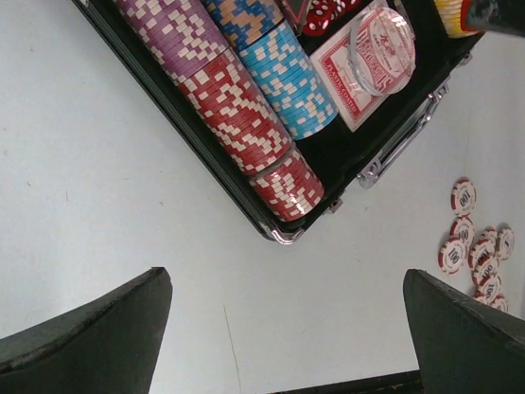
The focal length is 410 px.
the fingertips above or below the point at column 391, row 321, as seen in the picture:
above
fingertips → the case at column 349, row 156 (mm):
173
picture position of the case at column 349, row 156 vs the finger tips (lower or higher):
higher
